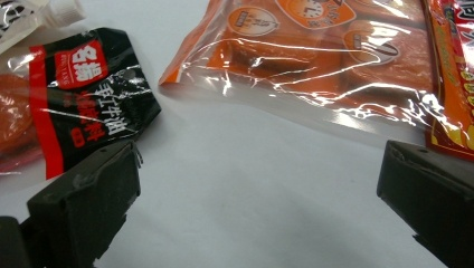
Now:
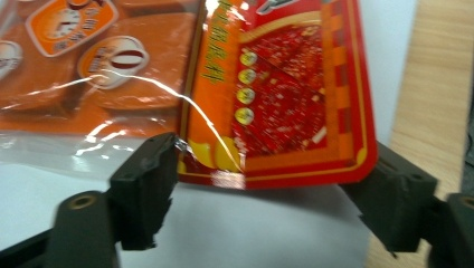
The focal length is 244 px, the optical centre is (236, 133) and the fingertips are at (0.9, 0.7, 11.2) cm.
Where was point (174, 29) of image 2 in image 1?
[415, 39]
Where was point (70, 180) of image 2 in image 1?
[310, 130]
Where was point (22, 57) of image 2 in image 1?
[279, 23]
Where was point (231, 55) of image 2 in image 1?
[455, 70]
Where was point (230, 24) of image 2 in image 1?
[448, 47]
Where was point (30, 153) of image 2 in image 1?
[276, 99]
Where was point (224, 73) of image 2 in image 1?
[455, 80]
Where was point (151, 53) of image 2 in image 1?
[401, 49]
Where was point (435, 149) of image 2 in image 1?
out of view
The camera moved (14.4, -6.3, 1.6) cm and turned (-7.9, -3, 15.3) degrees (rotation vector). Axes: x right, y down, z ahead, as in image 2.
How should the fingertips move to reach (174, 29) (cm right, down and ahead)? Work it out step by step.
Same point in image 1: (415, 39)
Lens distortion: small
With the camera's turn undone = (415, 39) rotated by (7.9, 3, -15.3) degrees = (411, -60)
Parallax in x = 411 − 174 = 237 px
Pixels from centre = 411 − 236 = 175 px
Depth = (focal length × move right − pixels from centre × move ahead) / parallax = (244 × 14.4 − 175 × 1.6) / 237 = (3513.6 − 280) / 237 = 3233.6 / 237 = 13.6 cm
Right of the camera = (x − centre x) × depth / focal length = (174 − 236) × 13.6 / 244 = -3.5 cm
Down from the camera = (y − centre y) × depth / focal length = (29 − 133) × 13.6 / 244 = -5.8 cm
From the fingertips = (right, down, depth) − fingertips = (-3.5, -5.8, 13.6) − (0.9, 0.7, 11.2) = (-4.4, -6.5, 2.4) cm
Between the fingers? no
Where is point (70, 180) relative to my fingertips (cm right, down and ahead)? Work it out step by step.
Same point in image 1: (310, 130)
Lens distortion: small
With the camera's turn undone = (310, 130) rotated by (7.9, 3, -15.3) degrees = (317, 74)
Parallax in x = 317 − 70 = 247 px
Pixels from centre = 317 − 236 = 81 px
Depth = (focal length × move right − pixels from centre × move ahead) / parallax = (244 × 14.4 − 81 × 1.6) / 247 = (3513.6 − 129.6) / 247 = 3384 / 247 = 13.7 cm
Right of the camera = (x − centre x) × depth / focal length = (70 − 236) × 13.7 / 244 = -9.3 cm
Down from the camera = (y − centre y) × depth / focal length = (180 − 133) × 13.7 / 244 = 2.6 cm
From the fingertips = (right, down, depth) − fingertips = (-9.3, 2.6, 13.7) − (0.9, 0.7, 11.2) = (-10.2, 1.9, 2.5) cm
Between the fingers? no
